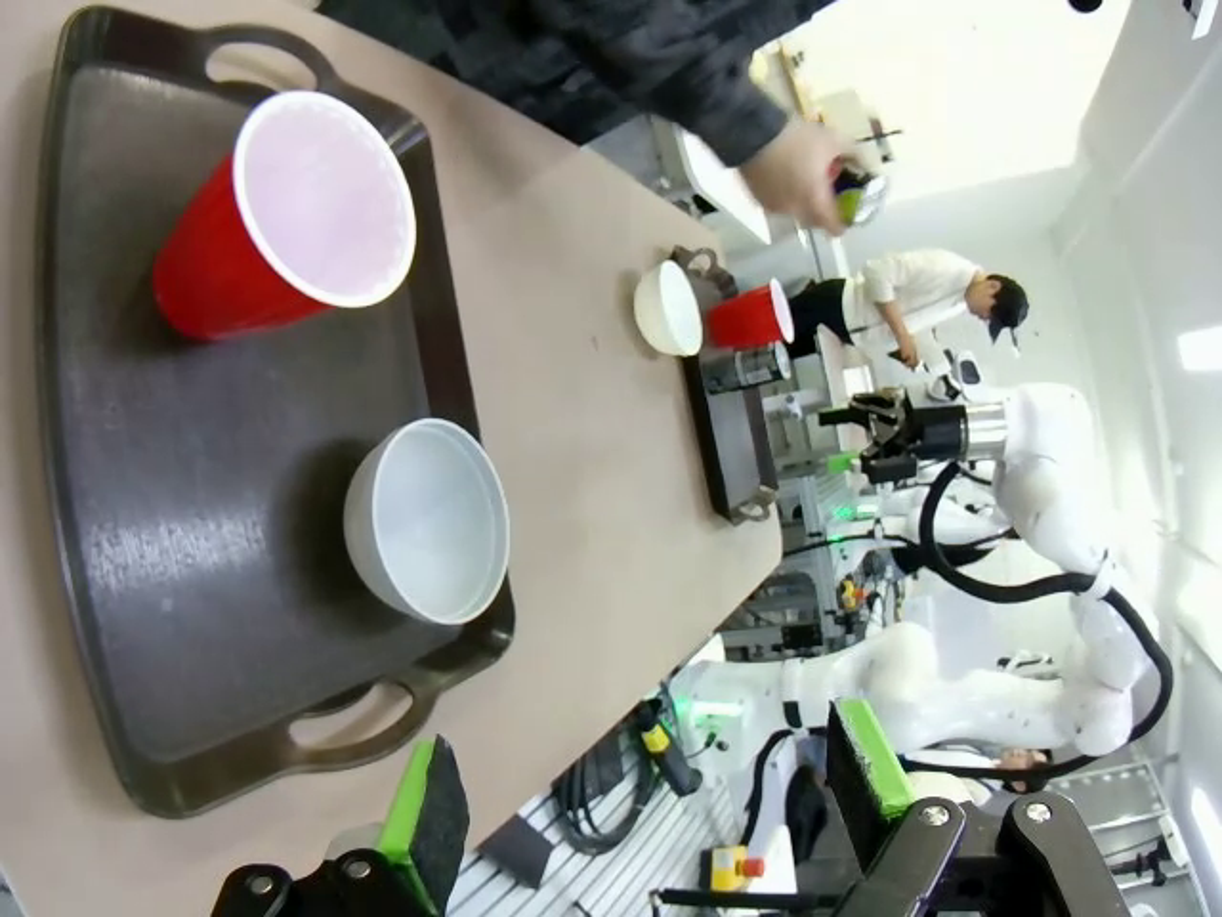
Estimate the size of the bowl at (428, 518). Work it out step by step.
Physical span ≈ 11.7 cm
Edge pixels: (425, 419), (425, 621)
Span in pixels = 621 − 419 = 202 px
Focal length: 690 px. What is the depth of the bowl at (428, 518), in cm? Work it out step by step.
Depth = focal length × physical span ÷ span in pixels = 690 × 11.7 ÷ 202 = 40.0 cm
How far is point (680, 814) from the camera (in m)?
1.04
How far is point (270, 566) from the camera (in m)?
0.34
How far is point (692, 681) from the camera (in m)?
1.16
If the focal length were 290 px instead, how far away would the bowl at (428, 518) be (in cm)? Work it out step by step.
Depth = focal length × physical span ÷ span in pixels = 290 × 11.7 ÷ 202 = 16.8 cm
